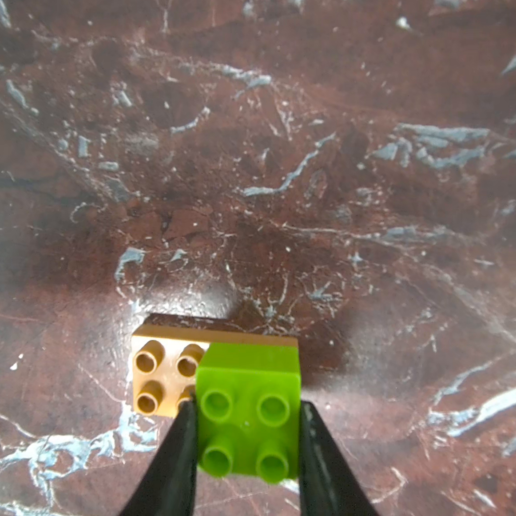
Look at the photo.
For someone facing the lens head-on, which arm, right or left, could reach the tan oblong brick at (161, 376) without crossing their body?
right
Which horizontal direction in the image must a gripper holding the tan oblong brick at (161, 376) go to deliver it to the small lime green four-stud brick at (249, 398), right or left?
right
